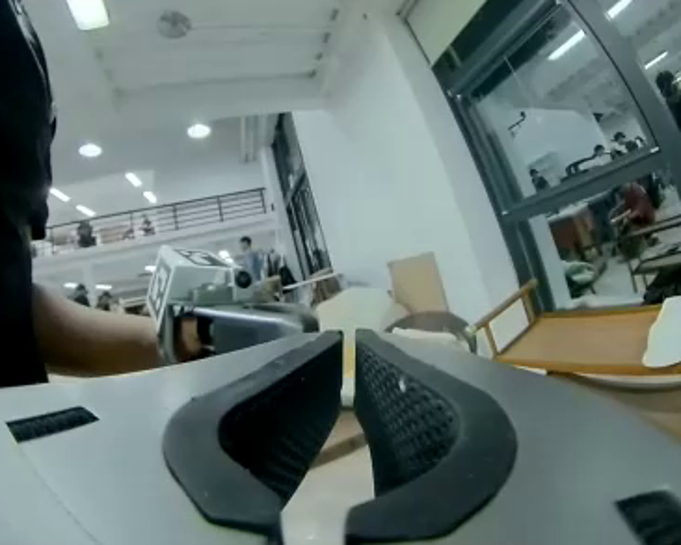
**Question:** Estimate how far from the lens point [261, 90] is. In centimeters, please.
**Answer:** around 214.5 cm

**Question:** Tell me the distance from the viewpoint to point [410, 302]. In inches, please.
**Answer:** around 79.7 in

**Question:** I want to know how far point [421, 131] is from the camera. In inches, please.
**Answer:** around 54.1 in

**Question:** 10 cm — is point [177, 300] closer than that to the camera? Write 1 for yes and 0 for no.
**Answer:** 0

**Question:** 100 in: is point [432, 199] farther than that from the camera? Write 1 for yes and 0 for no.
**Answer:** 0

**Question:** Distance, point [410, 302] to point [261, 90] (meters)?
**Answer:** around 2.222 m

